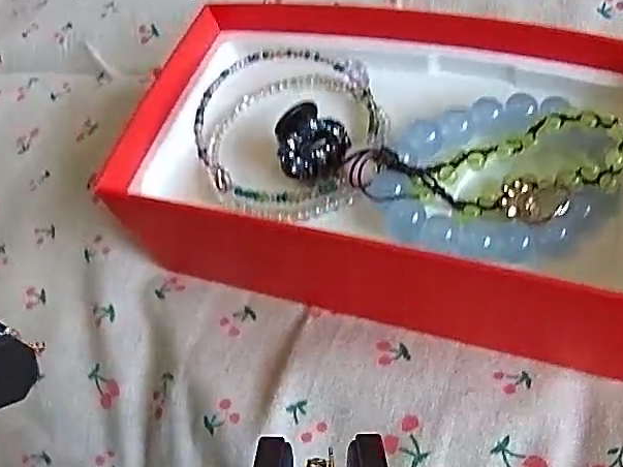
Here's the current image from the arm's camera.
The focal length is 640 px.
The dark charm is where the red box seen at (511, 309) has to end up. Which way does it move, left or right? left
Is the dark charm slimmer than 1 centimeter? no
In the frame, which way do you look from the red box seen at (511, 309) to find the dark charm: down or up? up
